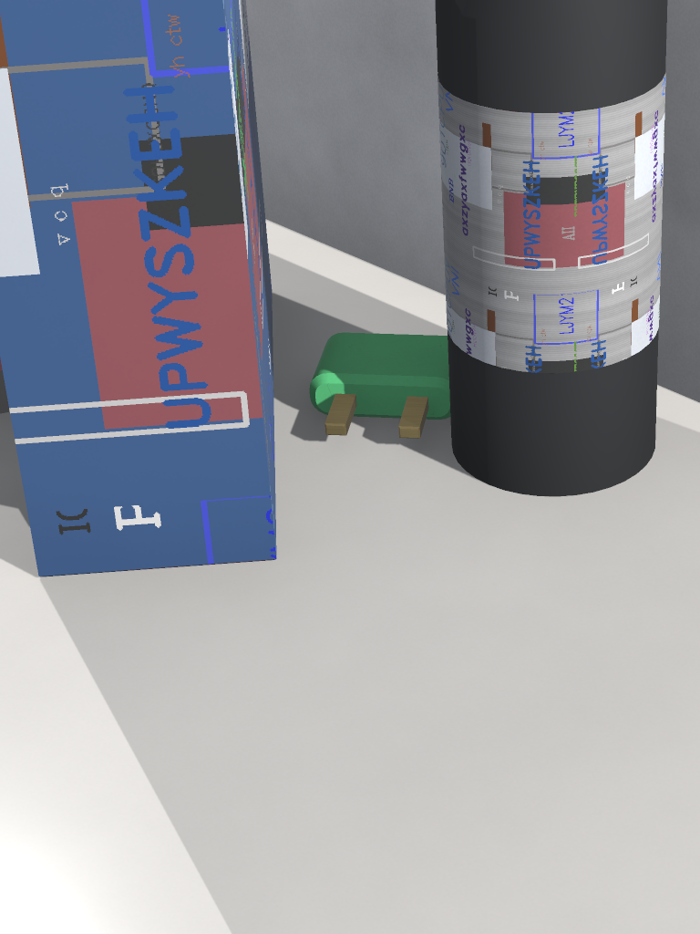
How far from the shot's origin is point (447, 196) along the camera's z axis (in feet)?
1.727

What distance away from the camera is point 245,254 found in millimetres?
483

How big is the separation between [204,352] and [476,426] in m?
0.093

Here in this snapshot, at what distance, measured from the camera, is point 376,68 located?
0.641 meters

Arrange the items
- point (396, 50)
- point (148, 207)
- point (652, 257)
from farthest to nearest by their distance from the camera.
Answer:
1. point (396, 50)
2. point (652, 257)
3. point (148, 207)

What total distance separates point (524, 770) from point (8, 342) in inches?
6.60

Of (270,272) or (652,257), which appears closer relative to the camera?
(652,257)

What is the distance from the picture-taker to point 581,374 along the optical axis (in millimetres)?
531

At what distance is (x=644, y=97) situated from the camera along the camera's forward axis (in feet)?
1.635

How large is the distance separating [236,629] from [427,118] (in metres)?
0.207

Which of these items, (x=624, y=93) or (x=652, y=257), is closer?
(x=624, y=93)

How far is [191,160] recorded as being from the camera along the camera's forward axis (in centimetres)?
47.0

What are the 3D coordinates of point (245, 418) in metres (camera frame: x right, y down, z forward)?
(-0.027, -0.013, 0.508)

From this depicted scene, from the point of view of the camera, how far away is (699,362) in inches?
22.99

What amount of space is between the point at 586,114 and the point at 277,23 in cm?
20.8

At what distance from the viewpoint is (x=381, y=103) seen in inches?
25.44

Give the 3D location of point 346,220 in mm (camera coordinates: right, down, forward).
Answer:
(-1, -87, 686)

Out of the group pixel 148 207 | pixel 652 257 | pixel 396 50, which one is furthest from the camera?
pixel 396 50

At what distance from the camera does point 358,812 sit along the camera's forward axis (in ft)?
1.460

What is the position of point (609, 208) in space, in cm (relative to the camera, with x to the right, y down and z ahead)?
(6.7, -6.7, 50.7)

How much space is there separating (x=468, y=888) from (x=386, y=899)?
0.058 ft

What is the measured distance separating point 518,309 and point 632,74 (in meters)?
0.070

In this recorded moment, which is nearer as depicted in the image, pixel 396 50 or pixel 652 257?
pixel 652 257
